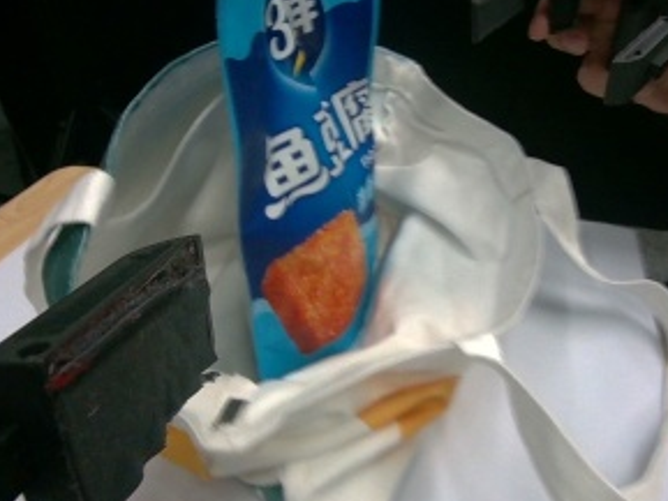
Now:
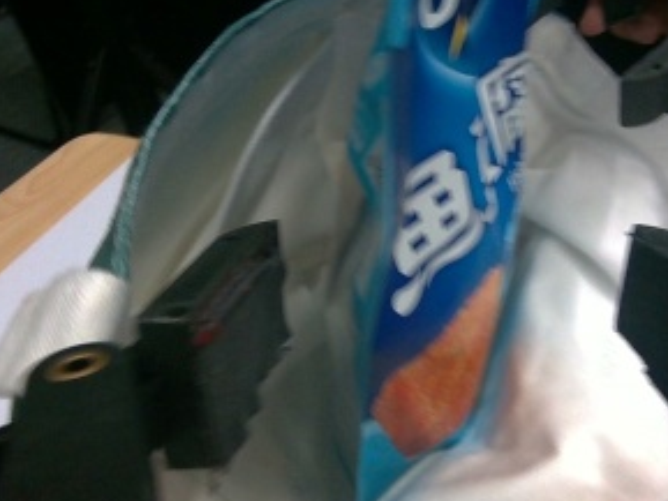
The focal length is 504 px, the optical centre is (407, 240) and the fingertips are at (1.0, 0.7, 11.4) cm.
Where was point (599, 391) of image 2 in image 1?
[432, 299]
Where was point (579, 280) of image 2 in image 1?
[432, 239]
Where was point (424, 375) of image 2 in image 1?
[298, 273]
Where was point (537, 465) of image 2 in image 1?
[381, 338]
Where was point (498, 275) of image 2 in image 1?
[350, 217]
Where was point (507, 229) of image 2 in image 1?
[360, 190]
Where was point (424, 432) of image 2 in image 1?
[309, 327]
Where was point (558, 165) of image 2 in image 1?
[419, 163]
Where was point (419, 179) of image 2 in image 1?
[279, 143]
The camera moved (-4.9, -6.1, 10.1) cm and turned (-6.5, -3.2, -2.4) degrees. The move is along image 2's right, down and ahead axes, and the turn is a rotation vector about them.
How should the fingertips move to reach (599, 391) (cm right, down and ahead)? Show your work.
In image 1: (432, 299)
Lens distortion: small
Without the rotation = (432, 299) rotated by (6.5, 3.2, 2.4) degrees = (459, 243)
Parallax in y = 243 - 391 = -148 px
Pixels from centre = 243 - 240 = 3 px
Depth = (focal length * move down - pixels from centre * move ahead) / parallax = (504 * (-6.1) - 3 * 10.1) / (-148) = (-3074.4 - 30.3) / (-148) = -3104.7 / (-148) = 21.0 cm
Right of the camera = (x - centre x) * depth / focal length = (599 - 407) * 21.0 / 504 = 8.0 cm
Down from the camera = (y - centre y) * depth / focal length = (391 - 240) * 21.0 / 504 = 6.3 cm
From the fingertips = (right, down, depth) - fingertips = (8.0, 6.3, 21.0) - (1.0, 0.7, 11.4) = (7.0, 5.6, 9.6) cm
Between the fingers? no
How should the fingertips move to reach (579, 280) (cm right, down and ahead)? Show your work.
In image 1: (432, 239)
Lens distortion: small
Without the rotation = (432, 239) rotated by (6.5, 3.2, 2.4) degrees = (462, 183)
Parallax in x = 462 - 579 = -117 px
Pixels from centre = 462 - 407 = 55 px
Depth = (focal length * move right - pixels from centre * move ahead) / parallax = (504 * (-4.9) - 55 * 10.1) / (-117) = (-2469.6 - 555.5) / (-117) = -3025.1 / (-117) = 25.9 cm
Right of the camera = (x - centre x) * depth / focal length = (579 - 407) * 25.9 / 504 = 8.8 cm
Down from the camera = (y - centre y) * depth / focal length = (280 - 240) * 25.9 / 504 = 2.1 cm
From the fingertips = (right, down, depth) - fingertips = (8.8, 2.1, 25.9) - (1.0, 0.7, 11.4) = (7.8, 1.4, 14.5) cm
Between the fingers? no
